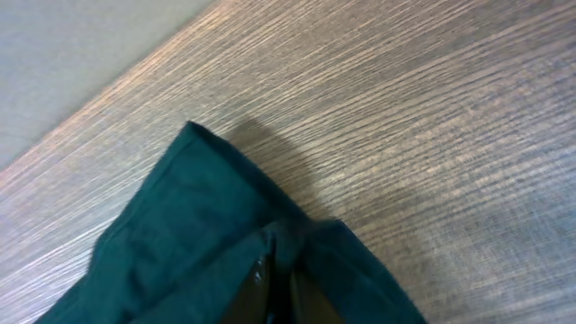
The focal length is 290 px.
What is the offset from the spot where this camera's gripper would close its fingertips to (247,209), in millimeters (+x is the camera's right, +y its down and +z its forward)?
(-17, -13, 36)

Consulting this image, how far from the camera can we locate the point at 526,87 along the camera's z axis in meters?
0.115

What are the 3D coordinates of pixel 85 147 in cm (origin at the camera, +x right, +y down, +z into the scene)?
(-14.8, -1.0, 21.4)

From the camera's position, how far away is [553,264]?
10.2cm

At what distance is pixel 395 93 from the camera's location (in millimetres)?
134

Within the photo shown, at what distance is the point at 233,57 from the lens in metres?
0.175

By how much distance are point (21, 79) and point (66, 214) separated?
0.095 metres

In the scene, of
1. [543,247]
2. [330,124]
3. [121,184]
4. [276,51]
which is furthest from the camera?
[121,184]

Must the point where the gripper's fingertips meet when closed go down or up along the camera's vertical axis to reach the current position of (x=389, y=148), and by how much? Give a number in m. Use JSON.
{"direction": "up", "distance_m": 0.040}

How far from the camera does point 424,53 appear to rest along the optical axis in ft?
0.435

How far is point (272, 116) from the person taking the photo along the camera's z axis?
15.7 cm

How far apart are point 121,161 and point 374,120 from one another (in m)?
0.166

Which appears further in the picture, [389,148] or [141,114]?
[141,114]

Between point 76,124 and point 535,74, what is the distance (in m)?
0.283

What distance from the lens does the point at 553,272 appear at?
0.333 ft

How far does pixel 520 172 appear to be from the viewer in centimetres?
11.0

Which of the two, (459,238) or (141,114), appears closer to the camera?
(459,238)

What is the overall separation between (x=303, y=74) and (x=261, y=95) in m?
0.026

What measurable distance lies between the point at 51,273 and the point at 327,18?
0.810 ft

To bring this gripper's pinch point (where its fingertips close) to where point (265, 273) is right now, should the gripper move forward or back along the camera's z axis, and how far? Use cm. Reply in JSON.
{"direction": "back", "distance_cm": 1.8}

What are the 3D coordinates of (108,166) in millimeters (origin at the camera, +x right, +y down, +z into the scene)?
(-122, 4, 200)

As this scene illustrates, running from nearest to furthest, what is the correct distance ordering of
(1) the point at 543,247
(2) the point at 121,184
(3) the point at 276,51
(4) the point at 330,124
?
(1) the point at 543,247 < (4) the point at 330,124 < (3) the point at 276,51 < (2) the point at 121,184

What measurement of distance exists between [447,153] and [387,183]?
2.7 cm

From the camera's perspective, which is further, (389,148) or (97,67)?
(97,67)

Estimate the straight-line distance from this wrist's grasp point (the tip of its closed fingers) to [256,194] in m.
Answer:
0.043

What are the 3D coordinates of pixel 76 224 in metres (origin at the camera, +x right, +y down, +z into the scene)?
(-0.146, 0.044, 0.202)

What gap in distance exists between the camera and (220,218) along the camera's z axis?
0.135m
